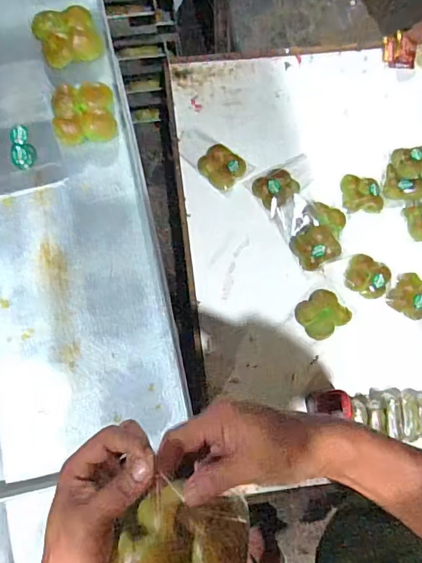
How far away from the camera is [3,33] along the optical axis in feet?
2.921

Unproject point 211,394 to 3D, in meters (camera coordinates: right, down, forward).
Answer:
(0.001, 0.272, 1.112)

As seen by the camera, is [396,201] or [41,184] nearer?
[41,184]

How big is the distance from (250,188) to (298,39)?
979mm

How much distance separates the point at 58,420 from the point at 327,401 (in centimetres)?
58.4

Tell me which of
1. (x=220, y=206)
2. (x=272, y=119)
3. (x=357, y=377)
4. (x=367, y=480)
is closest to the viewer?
(x=367, y=480)

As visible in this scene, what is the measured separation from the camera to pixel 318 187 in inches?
50.12

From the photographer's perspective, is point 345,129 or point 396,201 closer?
point 396,201

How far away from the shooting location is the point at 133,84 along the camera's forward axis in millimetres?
1604

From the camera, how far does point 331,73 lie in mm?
1453

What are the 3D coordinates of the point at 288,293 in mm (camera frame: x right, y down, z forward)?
(200, 33, 1197)

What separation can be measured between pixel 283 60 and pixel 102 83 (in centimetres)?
79.9

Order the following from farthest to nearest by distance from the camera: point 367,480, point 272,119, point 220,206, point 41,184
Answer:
point 272,119 → point 220,206 → point 41,184 → point 367,480

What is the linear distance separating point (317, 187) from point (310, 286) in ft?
0.917

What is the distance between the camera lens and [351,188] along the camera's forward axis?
127.5cm

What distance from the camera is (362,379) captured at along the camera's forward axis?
1.130 meters

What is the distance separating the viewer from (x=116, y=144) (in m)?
0.827

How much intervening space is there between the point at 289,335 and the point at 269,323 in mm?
59

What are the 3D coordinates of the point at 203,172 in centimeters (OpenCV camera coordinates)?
(-2.1, -29.2, 128.8)

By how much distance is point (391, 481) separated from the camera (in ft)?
1.098

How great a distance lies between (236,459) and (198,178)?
3.413 feet

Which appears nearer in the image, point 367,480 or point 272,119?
point 367,480

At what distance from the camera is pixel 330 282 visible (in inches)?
46.87
